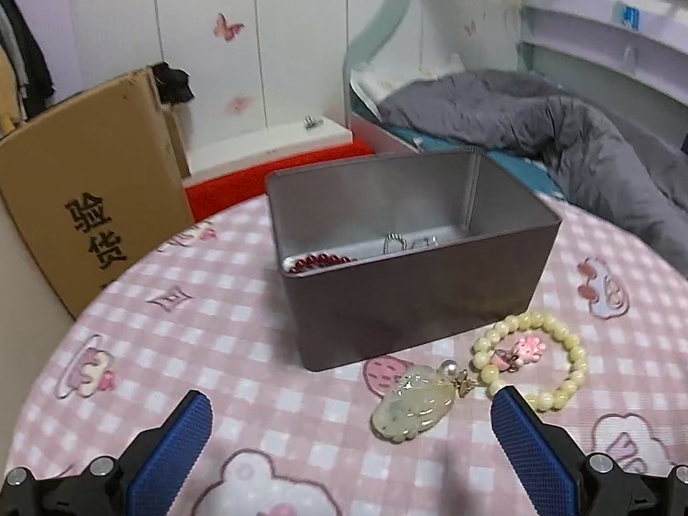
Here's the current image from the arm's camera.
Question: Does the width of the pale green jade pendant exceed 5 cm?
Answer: No

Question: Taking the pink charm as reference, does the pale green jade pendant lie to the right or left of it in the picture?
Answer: Left

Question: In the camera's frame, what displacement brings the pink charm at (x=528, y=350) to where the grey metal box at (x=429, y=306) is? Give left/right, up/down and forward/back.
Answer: 6.0 cm left / 2.5 cm up / 0.9 cm back

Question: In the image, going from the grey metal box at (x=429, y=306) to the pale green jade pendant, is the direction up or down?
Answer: Down

